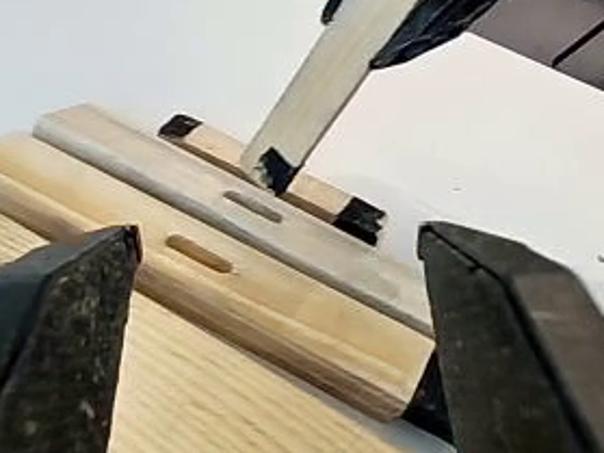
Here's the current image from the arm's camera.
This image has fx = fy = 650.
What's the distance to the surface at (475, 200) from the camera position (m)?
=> Roughly 0.425 m.
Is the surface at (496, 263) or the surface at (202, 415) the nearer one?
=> Closer: the surface at (496, 263)
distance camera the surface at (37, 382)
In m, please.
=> Somewhere near 0.065 m.
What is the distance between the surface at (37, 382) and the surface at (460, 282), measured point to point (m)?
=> I'd say 0.051 m.
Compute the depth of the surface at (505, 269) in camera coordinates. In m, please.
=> I'd estimate 0.077 m.
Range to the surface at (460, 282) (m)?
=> About 0.084 m from the camera.
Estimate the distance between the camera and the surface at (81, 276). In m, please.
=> I'd say 0.077 m.
